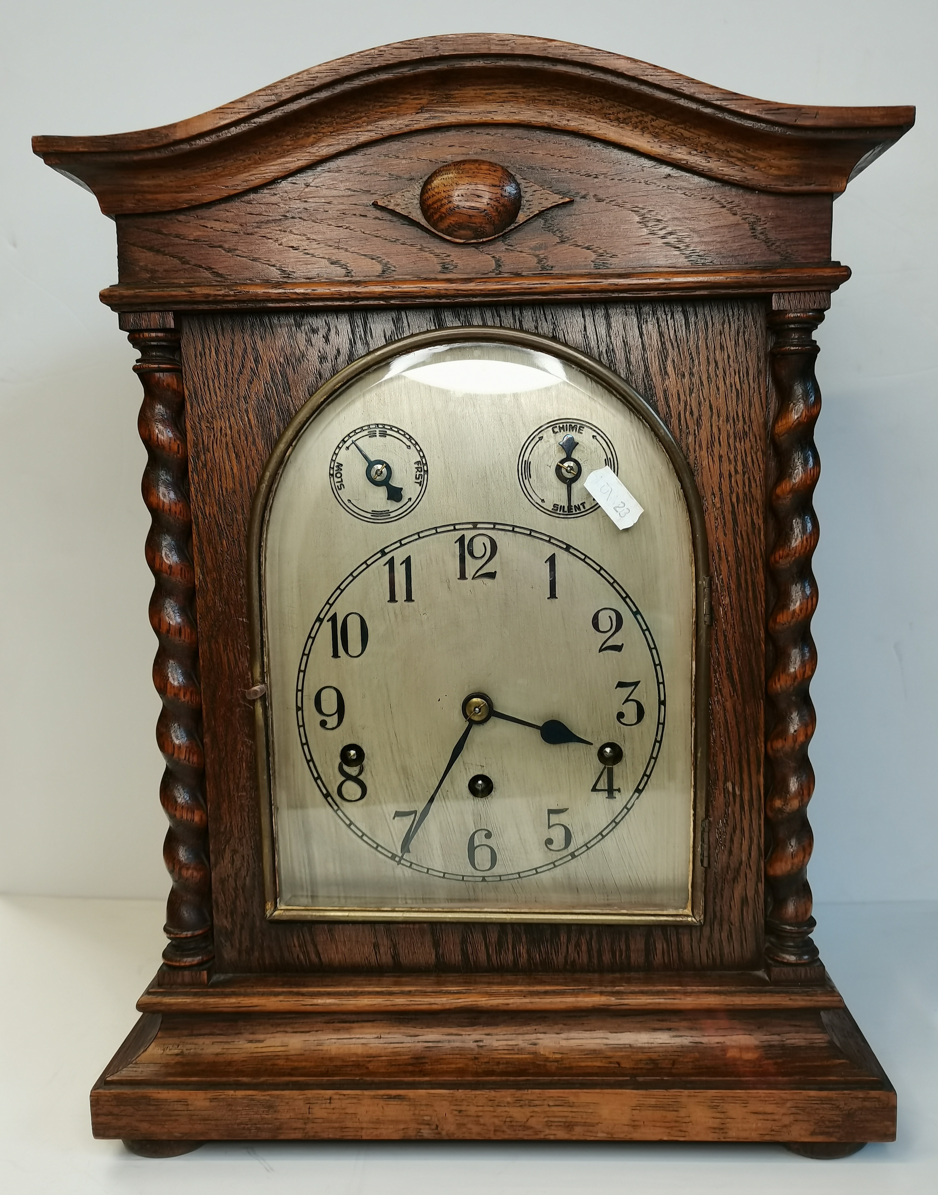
Input: Could you estimate how far the curved crown molding at (474, 99) is from the camera?
Output: The z-distance from the camera to the curved crown molding at (474, 99) is 0.699 metres.
Input: What's the distance to the wooden clock case from the camera position?
Output: The wooden clock case lies at roughly 0.718 metres from the camera.
Input: Calculate the distance from the bun foot at (824, 1148) to the wooden clock case at (736, 394).
Output: Measured point to point, the bun foot at (824, 1148) and the wooden clock case at (736, 394) are 0.299 metres apart.
